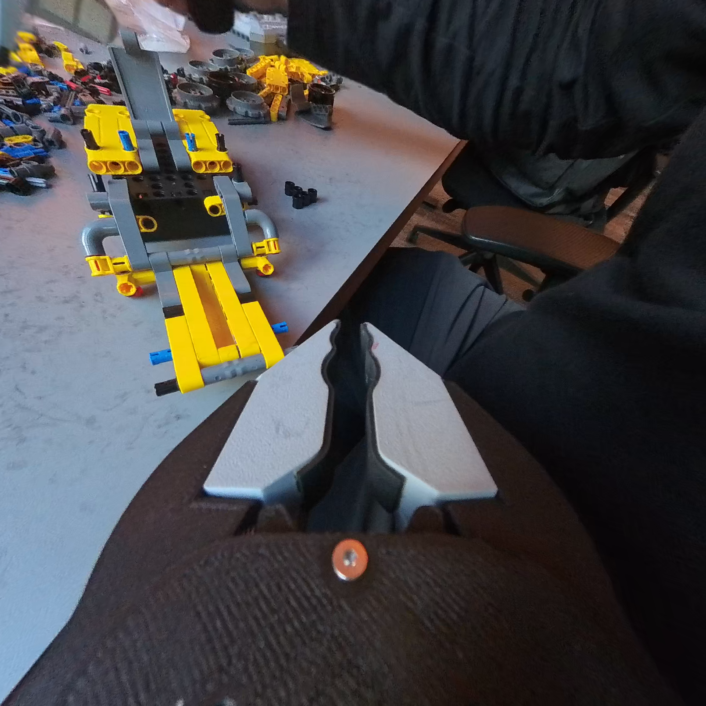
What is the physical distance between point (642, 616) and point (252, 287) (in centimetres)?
21.0

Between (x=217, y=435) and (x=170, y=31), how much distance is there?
0.473 metres

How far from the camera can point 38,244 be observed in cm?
15.5

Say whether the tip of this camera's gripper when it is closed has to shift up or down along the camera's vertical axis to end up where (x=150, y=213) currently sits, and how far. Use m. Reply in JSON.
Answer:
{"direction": "up", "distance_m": 0.060}

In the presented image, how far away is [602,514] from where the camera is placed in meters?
0.114

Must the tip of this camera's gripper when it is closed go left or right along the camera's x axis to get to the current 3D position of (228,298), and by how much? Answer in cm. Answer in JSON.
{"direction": "left", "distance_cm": 5.9}

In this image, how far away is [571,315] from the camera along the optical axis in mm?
162

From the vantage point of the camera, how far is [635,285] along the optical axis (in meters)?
0.148

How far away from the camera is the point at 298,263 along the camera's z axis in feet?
0.624

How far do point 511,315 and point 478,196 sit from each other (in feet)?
2.638

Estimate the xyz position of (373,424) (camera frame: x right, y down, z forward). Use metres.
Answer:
(0.005, 0.019, 0.079)

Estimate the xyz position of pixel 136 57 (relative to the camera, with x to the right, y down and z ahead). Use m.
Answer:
(-0.122, -0.167, 0.167)

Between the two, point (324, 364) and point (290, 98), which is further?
point (290, 98)

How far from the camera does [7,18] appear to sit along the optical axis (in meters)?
0.178

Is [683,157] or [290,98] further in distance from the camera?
[290,98]

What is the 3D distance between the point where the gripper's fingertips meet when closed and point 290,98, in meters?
0.342

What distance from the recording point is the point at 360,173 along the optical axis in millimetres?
280

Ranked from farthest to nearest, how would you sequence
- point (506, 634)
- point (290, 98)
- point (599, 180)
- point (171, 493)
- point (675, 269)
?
point (599, 180), point (290, 98), point (675, 269), point (171, 493), point (506, 634)

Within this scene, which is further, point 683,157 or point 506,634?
point 683,157

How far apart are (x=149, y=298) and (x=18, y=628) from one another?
125 mm

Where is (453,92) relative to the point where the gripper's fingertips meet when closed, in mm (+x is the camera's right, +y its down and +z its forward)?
(85, -204, 97)

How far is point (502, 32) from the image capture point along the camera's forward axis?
0.221 metres

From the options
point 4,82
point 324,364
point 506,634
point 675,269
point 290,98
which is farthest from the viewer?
point 290,98

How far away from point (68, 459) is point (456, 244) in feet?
4.544

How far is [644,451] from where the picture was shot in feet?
0.368

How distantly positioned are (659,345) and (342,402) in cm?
15.7

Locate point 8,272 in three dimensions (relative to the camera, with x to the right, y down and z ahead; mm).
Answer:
(-165, -38, 142)
